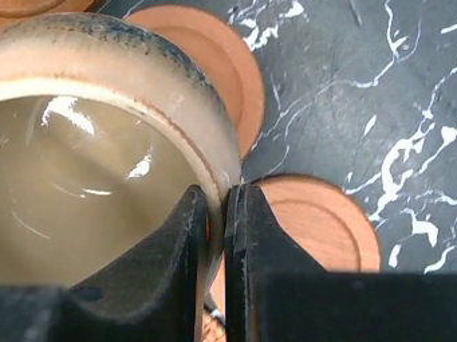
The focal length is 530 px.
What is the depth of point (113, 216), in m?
0.19
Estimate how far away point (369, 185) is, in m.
0.27
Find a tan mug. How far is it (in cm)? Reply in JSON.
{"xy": [36, 153], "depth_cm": 18.1}
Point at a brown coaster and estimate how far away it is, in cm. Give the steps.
Pixel: (205, 39)
Endpoints: (165, 6), (262, 122)
Size in pixels = √((262 − 165)² + (122 − 6)²) = 151 px
Real size ≈ 7.2 cm
Distance = focal length × real size / size in pixels = 530 × 7.2 / 151 = 25.3 cm
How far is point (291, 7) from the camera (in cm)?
25.5
